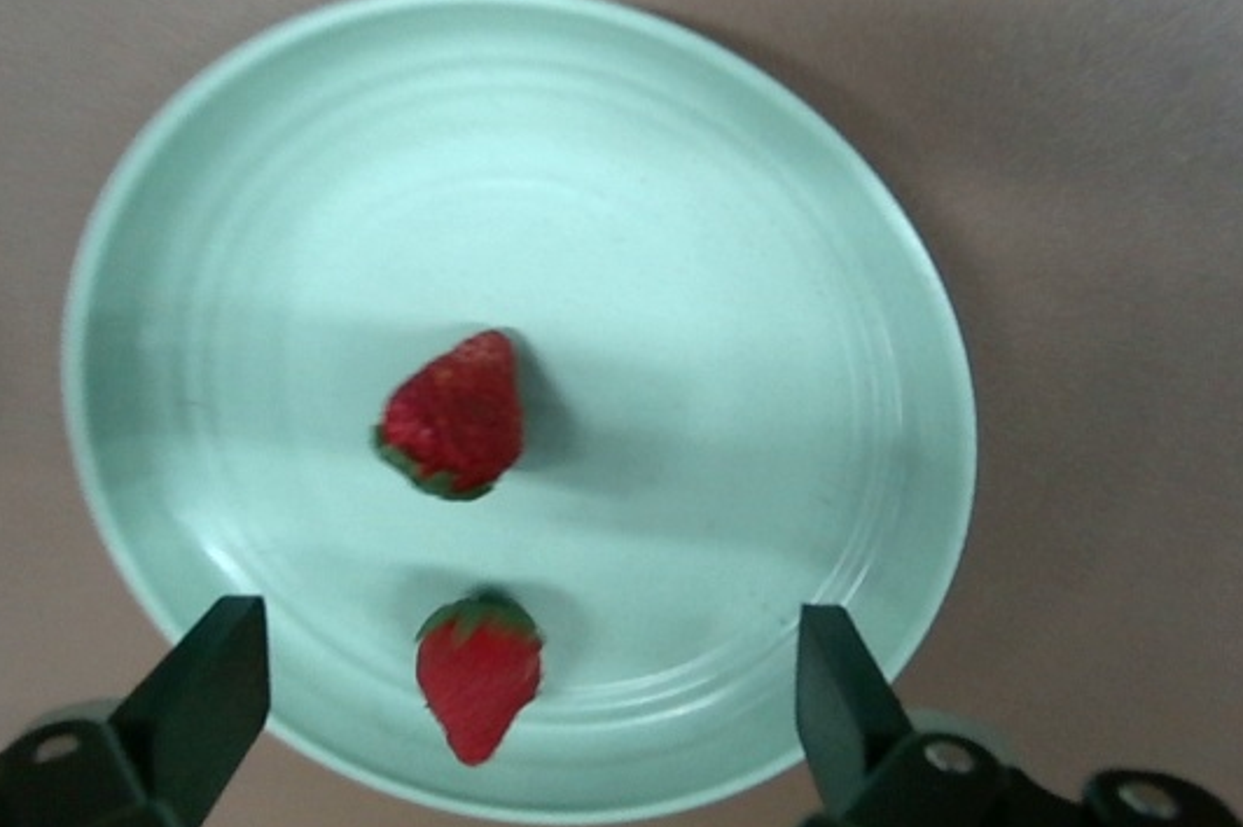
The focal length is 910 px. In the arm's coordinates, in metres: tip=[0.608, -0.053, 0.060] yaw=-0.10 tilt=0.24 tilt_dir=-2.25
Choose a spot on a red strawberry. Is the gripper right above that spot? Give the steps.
Red strawberry: at (477, 643)
Going straight down, the gripper lands at: (579, 503)
Error right in the image ≈ -0.025 m
Error up in the image ≈ -0.034 m
Image right, in the arm's axes = (cos(yaw), sin(yaw)) = (cos(-0.10), sin(-0.10)) = (0.995, -0.100)
Image up, in the arm's axes = (-sin(yaw), cos(yaw)) = (0.100, 0.995)
Move = error right · image right + error up · image up = -0.025 · (0.995, -0.100) + (-0.034) · (0.100, 0.995) = (-0.028, -0.031) m
Goal = tip + move = (0.608, -0.053) + (-0.028, -0.031) = (0.580, -0.084) m
Distance to move = √((-0.028)² + (-0.031)²) = 0.042 m
Lined up (within 0.02 m)? 0.042 ≥ 0.02, so no
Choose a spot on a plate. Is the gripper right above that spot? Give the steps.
Plate: at (414, 169)
Going straight down, the gripper lands at: (579, 503)
Error right in the image ≈ -0.034 m
Error up in the image ≈ 0.081 m
Image right, in the arm's axes = (cos(yaw), sin(yaw)) = (cos(-0.10), sin(-0.10)) = (0.995, -0.100)
Image up, in the arm's axes = (-sin(yaw), cos(yaw)) = (0.100, 0.995)
Move = error right · image right + error up · image up = -0.034 · (0.995, -0.100) + 0.081 · (0.100, 0.995) = (-0.026, 0.084) m
Goal = tip + move = (0.608, -0.053) + (-0.026, 0.084) = (0.582, 0.031) m
Distance to move = √((-0.026)² + 0.084²) = 0.088 m
Lined up (within 0.02 m)? 0.088 ≥ 0.02, so no
